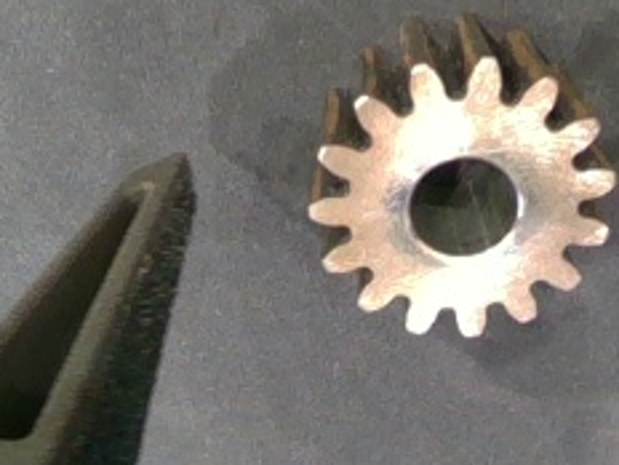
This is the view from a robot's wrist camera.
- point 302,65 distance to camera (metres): 0.137
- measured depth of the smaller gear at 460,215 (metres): 0.128
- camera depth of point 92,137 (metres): 0.143
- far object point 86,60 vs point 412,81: point 86,60
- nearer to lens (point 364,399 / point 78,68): point 78,68
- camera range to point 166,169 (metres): 0.128
